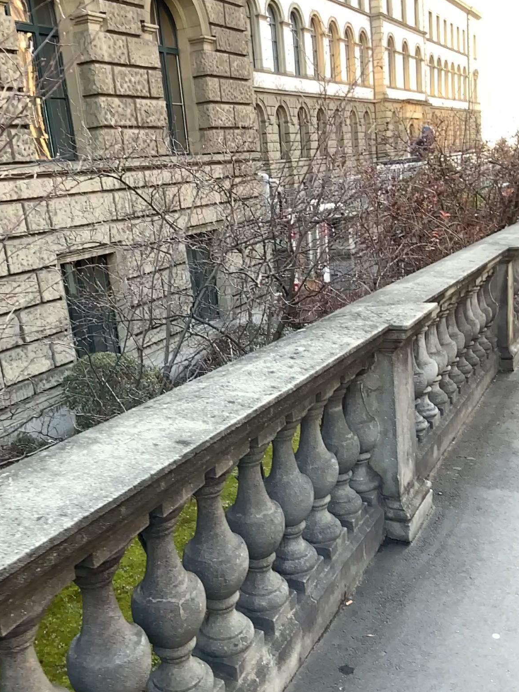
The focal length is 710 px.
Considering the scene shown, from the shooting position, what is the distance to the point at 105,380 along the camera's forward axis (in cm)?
277

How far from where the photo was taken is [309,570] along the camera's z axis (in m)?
2.58

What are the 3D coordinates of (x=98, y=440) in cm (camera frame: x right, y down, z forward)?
(-38, 22, 165)

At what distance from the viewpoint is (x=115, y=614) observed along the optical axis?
1.67 m

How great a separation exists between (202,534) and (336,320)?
1249 mm

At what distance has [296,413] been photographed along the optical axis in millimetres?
2480

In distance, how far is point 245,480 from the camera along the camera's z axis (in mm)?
2216

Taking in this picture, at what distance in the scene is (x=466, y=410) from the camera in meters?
4.92

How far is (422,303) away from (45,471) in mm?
2333

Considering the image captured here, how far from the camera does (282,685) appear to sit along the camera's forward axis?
2.30 metres

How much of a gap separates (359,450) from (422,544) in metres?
0.53

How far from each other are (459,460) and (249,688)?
2374mm

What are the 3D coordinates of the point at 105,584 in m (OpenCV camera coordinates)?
(-0.36, 0.55, 1.61)

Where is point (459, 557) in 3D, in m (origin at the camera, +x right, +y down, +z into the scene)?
(0.87, 0.92, 3.07)

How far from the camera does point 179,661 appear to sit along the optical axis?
6.32 ft

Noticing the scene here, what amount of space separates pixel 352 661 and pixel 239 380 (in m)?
1.10

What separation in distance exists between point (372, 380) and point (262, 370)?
1093 mm

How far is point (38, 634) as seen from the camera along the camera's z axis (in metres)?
2.11
